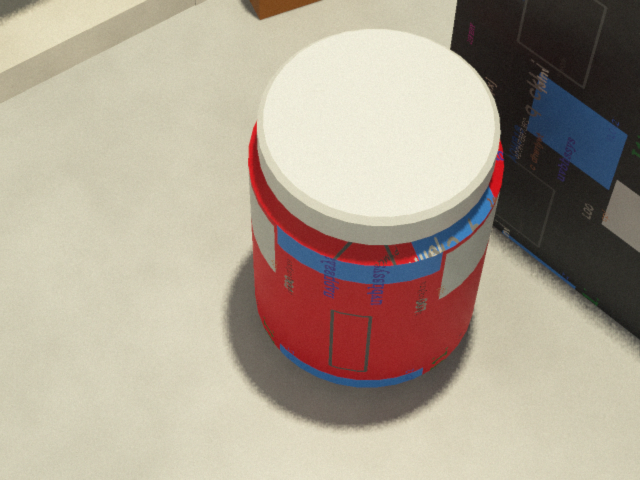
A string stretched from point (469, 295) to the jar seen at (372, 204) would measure 8.1 cm.
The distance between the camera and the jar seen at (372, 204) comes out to 42.1 cm.
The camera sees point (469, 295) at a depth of 48.7 cm.
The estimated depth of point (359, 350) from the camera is 48.2 cm.
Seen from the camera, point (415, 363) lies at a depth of 49.8 cm.
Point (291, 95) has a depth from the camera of 44.2 cm.
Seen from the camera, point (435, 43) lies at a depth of 45.4 cm.
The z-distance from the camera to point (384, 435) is 50.4 cm.
